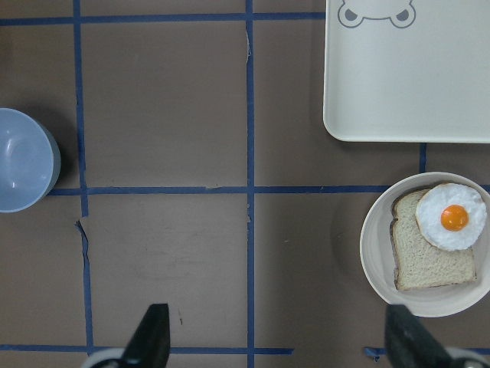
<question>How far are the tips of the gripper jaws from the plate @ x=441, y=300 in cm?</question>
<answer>43.3 cm</answer>
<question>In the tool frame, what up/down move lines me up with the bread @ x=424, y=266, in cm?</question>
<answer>Down 8.9 cm</answer>
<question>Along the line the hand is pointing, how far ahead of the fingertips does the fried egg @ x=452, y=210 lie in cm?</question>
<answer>31.1 cm</answer>
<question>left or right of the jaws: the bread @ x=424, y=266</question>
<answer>Right</answer>
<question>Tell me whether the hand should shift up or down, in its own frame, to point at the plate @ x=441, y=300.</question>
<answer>Down</answer>
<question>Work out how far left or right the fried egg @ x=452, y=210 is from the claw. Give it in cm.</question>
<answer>Right 25.6 cm</answer>
